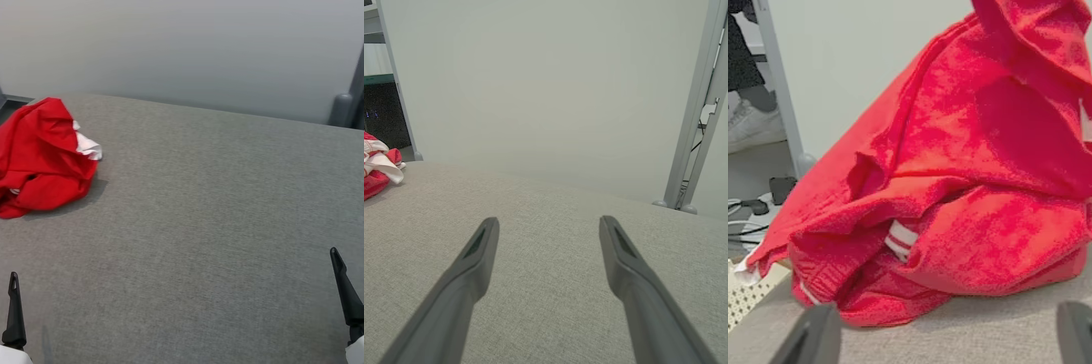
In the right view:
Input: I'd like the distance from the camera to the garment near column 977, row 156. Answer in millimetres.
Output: Roughly 289 millimeters.
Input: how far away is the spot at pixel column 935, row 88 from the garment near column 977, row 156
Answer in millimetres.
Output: About 46 millimeters.
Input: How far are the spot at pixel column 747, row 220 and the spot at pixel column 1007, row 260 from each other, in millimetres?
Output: It's about 1084 millimeters.
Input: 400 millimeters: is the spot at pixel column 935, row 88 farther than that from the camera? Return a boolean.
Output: False
